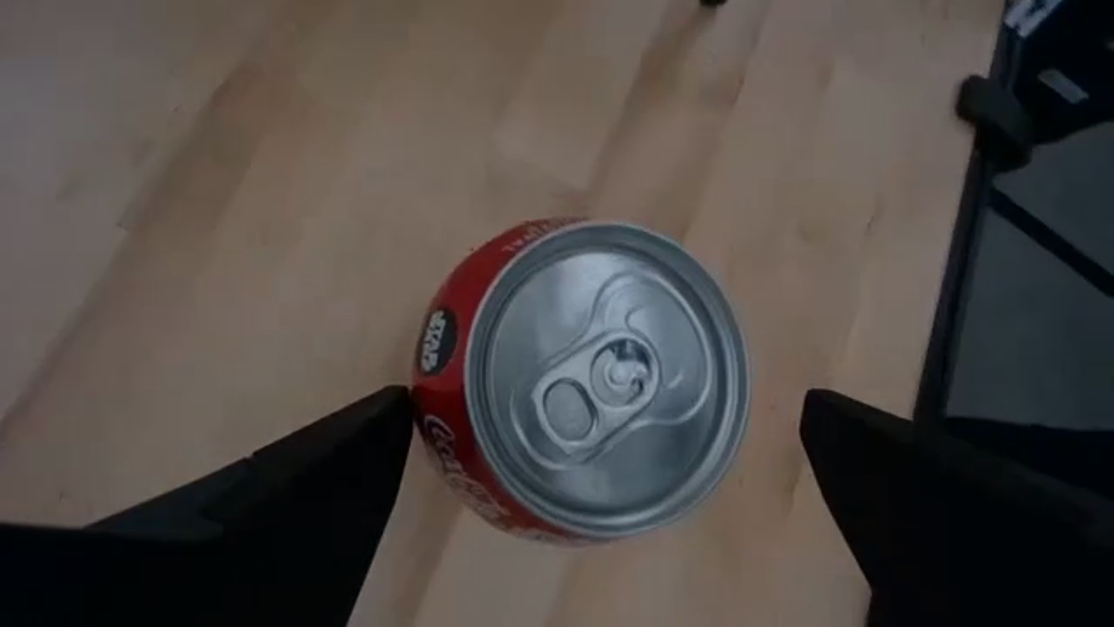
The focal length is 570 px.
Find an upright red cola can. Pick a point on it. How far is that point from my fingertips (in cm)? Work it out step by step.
Where the fingertips would meet: pixel (613, 417), depth ≈ 11.0 cm
Upright red cola can: pixel (583, 378), depth ≈ 9.8 cm
Ahead = object depth − fingertip depth = 9.8 − 11.0 = -1.2 cm
Right of the fingertips ≈ -0.6 cm
Down from the fingertips ≈ -0.9 cm
Distance = √(ahead² + right² + down²) = √((-1.2)² + (-0.6)² + (-0.9)²) = 1.6 cm
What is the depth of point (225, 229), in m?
0.192
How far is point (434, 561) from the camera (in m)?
0.199
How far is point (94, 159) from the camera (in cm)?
18.2
